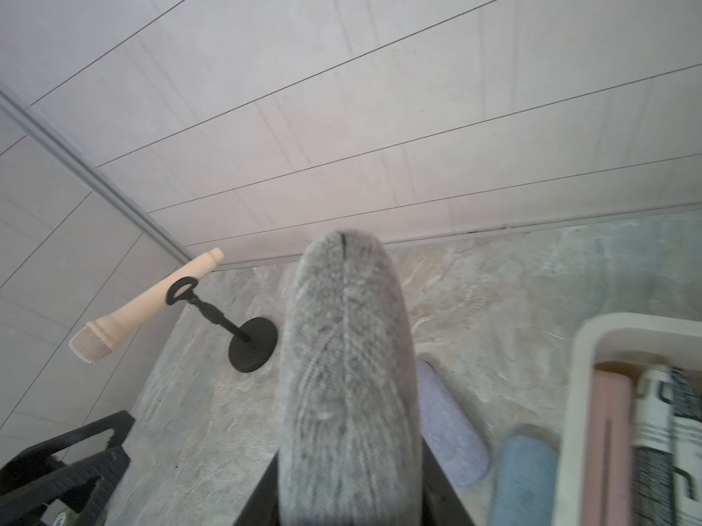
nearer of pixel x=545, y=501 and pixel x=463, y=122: pixel x=545, y=501
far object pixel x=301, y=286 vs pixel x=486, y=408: pixel x=486, y=408
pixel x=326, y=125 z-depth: 0.487 m
